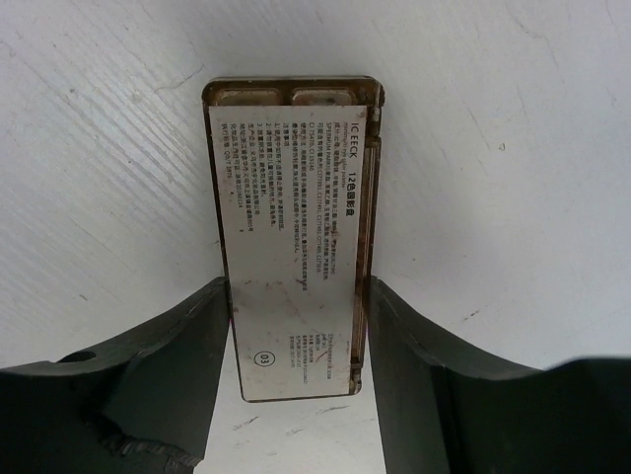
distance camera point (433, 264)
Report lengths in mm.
153 millimeters
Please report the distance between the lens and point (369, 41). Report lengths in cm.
11.2 centimeters
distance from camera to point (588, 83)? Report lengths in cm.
12.4 centimeters
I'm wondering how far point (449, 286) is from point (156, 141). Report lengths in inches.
4.8 inches
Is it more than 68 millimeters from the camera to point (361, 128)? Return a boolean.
true
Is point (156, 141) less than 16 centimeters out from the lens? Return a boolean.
true
